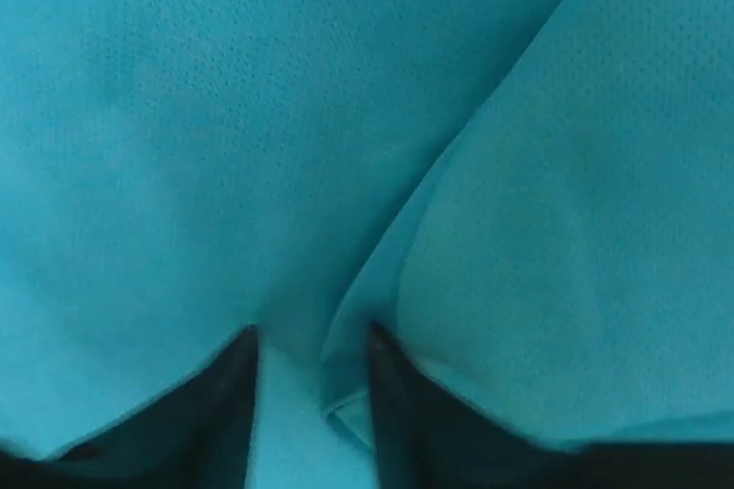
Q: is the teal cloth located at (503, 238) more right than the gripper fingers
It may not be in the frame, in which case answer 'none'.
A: Yes.
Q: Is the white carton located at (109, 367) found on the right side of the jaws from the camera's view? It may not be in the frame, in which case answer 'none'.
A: none
